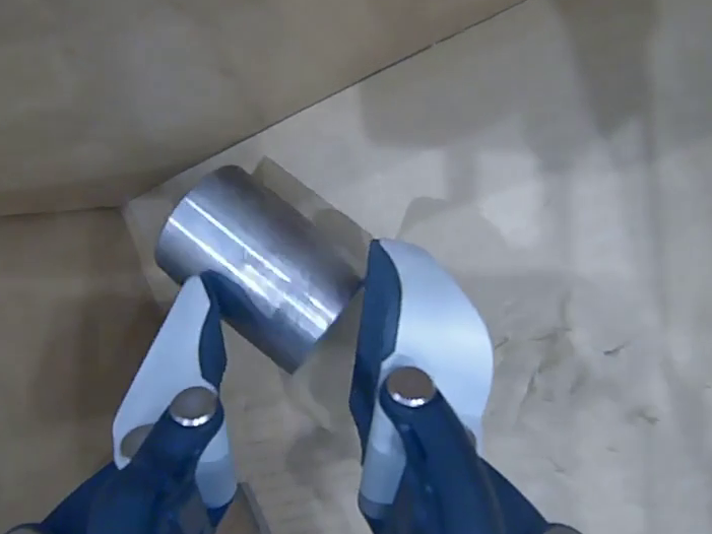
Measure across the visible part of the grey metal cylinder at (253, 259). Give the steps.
Real size ≈ 5.2 cm
Endpoints: (182, 201), (331, 323)
Size in the image = sqrt((331 - 182)^2 + (323 - 201)^2) = 193 px
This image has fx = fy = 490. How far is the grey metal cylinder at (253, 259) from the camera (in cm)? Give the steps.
Distance from the camera = focal length * real size / size in the image = 490 * 5.2 / 193 = 13.2 cm
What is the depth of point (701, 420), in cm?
13.6
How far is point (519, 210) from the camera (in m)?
0.143
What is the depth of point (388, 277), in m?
0.109
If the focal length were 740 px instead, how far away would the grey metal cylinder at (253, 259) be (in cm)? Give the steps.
Distance from the camera = focal length * real size / size in the image = 740 * 5.2 / 193 = 19.9 cm
